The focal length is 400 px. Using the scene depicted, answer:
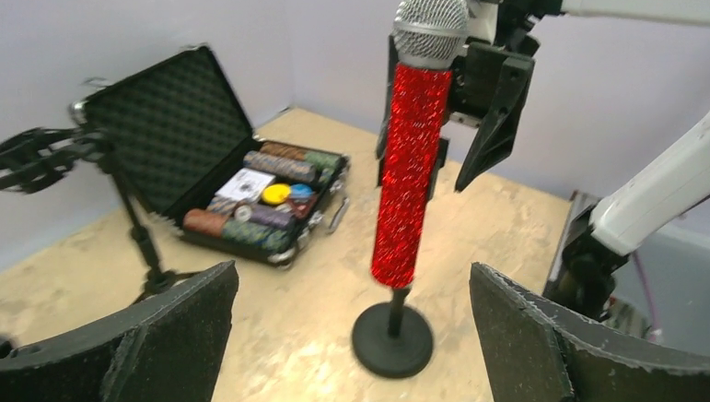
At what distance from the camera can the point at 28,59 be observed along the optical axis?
58.4cm

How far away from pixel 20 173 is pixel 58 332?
274 millimetres

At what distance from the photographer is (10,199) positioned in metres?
0.62

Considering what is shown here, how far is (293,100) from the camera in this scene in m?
1.08

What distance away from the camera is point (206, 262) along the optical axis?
630mm

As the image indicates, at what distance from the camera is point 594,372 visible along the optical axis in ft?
0.21

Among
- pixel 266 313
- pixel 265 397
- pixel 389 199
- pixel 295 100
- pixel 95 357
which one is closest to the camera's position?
pixel 95 357

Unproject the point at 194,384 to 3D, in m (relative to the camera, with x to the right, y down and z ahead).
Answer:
(-0.045, 0.052, 0.113)

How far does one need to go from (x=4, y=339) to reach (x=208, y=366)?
18.5 cm

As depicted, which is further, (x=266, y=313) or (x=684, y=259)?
(x=684, y=259)

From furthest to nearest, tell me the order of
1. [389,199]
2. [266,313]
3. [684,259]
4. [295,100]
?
[295,100]
[684,259]
[266,313]
[389,199]

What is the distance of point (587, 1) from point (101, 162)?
1.517 ft

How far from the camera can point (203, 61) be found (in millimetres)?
754

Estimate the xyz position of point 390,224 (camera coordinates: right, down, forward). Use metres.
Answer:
(0.029, 0.019, 0.318)

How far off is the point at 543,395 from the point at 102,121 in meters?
0.66

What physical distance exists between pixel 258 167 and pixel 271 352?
1.253ft

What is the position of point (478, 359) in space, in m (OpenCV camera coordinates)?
(0.162, 0.207, 0.506)

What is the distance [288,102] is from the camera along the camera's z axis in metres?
1.07

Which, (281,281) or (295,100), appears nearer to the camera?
(281,281)

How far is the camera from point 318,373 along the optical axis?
0.49 m

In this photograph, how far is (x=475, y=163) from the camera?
36.2 centimetres

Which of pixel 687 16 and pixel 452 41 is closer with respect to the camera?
pixel 452 41

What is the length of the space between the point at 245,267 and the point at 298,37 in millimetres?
616
